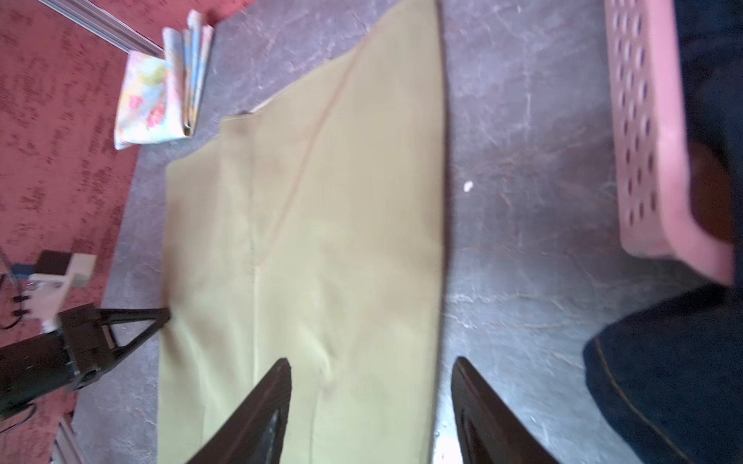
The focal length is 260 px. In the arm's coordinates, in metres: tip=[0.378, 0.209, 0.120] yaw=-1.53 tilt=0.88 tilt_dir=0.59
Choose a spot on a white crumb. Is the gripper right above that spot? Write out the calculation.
White crumb: at (467, 186)
Spot straight below the gripper: (445, 336)
Gap right in the image ≈ 0.025 m
Gap up in the image ≈ 0.099 m
Image right, in the arm's axes = (cos(yaw), sin(yaw)) = (cos(-1.53), sin(-1.53)) = (0.041, -0.999)
Image up, in the arm's axes = (-sin(yaw), cos(yaw)) = (0.999, 0.041)
Move = gap right × image right + gap up × image up = 0.025 × (0.041, -0.999) + 0.099 × (0.999, 0.041) = (0.100, -0.021) m
New position = tip + move = (0.378, 0.209) + (0.100, -0.021) = (0.478, 0.188) m
Length of the move = √(0.100² + (-0.021)²) = 0.102 m
Lined up (within 0.02 m)? 0.102 ≥ 0.02, so no
